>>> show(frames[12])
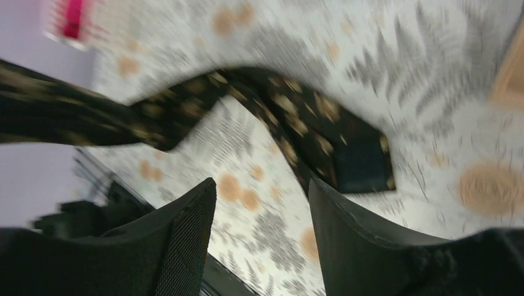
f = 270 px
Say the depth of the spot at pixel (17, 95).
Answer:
Around 7.1 inches.
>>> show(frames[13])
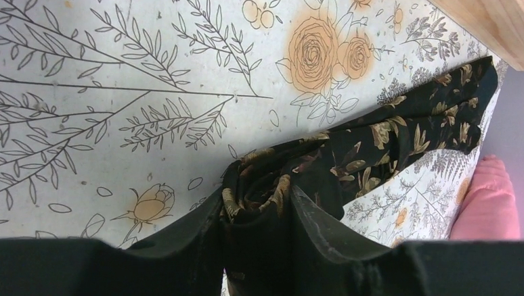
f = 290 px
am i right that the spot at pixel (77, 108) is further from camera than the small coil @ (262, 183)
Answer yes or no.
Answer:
No
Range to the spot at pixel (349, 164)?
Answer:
Around 7.7 inches.
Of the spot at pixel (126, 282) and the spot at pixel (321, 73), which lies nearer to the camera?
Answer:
The spot at pixel (126, 282) is closest.
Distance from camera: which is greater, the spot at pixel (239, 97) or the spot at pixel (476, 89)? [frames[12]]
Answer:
I think the spot at pixel (239, 97).
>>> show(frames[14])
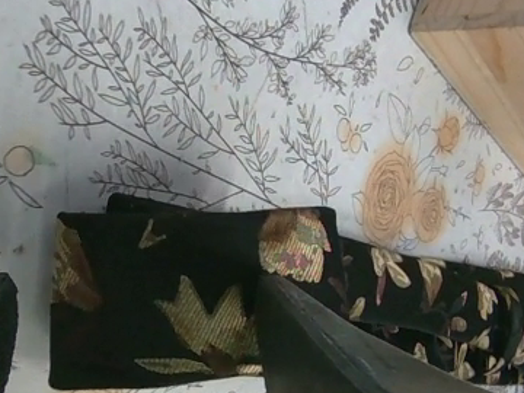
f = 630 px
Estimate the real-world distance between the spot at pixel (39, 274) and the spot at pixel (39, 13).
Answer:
The distance is about 2.7 inches.
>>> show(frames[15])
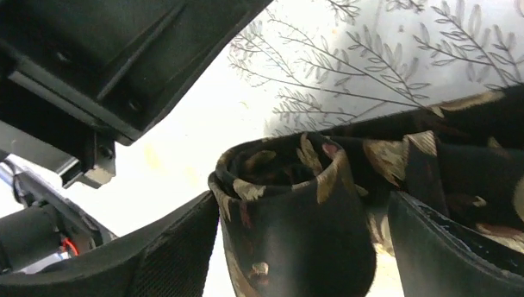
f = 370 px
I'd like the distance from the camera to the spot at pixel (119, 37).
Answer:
Somewhere near 5.6 inches.
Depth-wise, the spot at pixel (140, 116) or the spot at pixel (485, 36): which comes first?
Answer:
The spot at pixel (485, 36) is closest.
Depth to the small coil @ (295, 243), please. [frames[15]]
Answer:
About 5.1 inches.
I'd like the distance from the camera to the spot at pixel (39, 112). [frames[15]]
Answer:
Maybe 5.3 inches.
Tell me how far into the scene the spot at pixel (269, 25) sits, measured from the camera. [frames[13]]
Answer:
Maybe 5.7 inches.
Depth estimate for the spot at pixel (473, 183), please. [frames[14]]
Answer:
Around 13.8 inches.
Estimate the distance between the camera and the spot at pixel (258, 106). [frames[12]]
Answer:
About 13.0 inches.
